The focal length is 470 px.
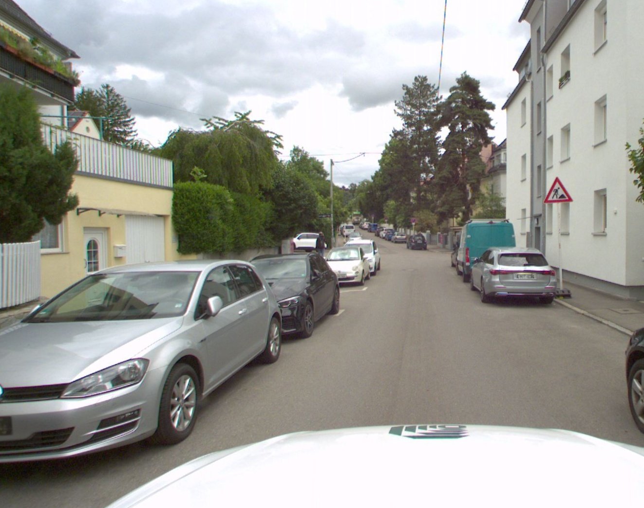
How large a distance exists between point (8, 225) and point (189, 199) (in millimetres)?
8056

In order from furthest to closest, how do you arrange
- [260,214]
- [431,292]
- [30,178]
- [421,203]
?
[421,203] > [260,214] > [431,292] > [30,178]

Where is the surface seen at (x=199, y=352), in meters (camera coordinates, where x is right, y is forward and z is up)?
(-1.04, 4.62, -0.88)

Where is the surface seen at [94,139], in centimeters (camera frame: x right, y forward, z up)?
(-552, 1339, 287)

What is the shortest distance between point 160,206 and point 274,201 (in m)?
8.02

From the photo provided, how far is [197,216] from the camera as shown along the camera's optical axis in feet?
54.8

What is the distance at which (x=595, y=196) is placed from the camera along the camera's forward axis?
13218 mm

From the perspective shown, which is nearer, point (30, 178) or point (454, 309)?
point (30, 178)

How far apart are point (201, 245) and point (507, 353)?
12.5m

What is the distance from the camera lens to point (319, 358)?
21.9ft

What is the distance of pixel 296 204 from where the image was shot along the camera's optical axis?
24.3 meters

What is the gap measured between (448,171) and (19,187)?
41.0 meters

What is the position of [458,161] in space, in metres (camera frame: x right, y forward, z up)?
(13.56, 44.59, 8.95)

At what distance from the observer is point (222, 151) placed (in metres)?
19.1

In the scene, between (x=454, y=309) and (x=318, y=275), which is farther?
(x=454, y=309)

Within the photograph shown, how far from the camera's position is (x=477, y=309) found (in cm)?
1074

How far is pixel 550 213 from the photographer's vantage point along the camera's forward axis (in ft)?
60.7

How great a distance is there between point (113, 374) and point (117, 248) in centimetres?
1067

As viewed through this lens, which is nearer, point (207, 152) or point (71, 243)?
point (71, 243)

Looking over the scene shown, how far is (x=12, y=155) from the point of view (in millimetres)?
8258

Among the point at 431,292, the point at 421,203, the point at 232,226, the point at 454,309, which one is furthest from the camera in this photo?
the point at 421,203

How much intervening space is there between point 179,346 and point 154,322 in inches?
12.0

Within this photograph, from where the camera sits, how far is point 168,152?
2006 centimetres
